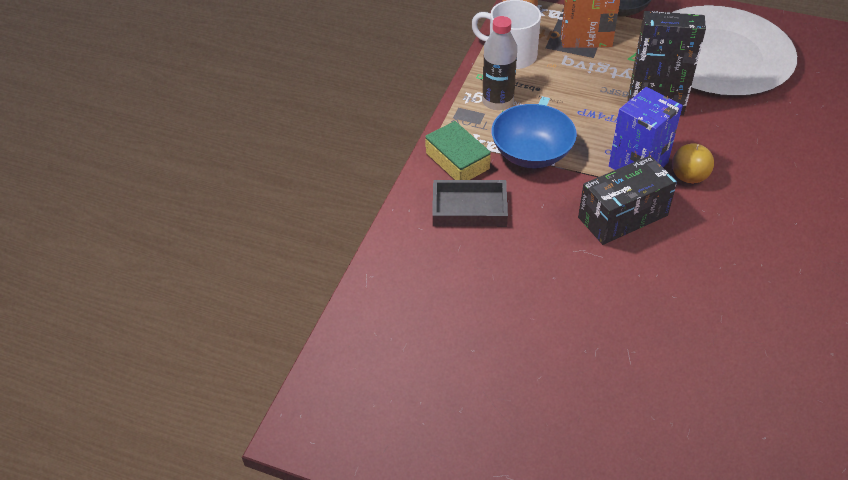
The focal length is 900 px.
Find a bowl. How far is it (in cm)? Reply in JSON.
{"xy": [533, 135], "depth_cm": 149.4}
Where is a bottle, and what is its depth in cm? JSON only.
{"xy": [499, 66], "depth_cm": 147.5}
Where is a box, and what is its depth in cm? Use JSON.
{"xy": [667, 54], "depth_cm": 143.9}
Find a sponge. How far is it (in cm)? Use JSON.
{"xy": [458, 152], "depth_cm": 142.3}
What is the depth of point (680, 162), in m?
1.395
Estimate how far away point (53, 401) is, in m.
2.276
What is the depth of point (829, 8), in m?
3.308
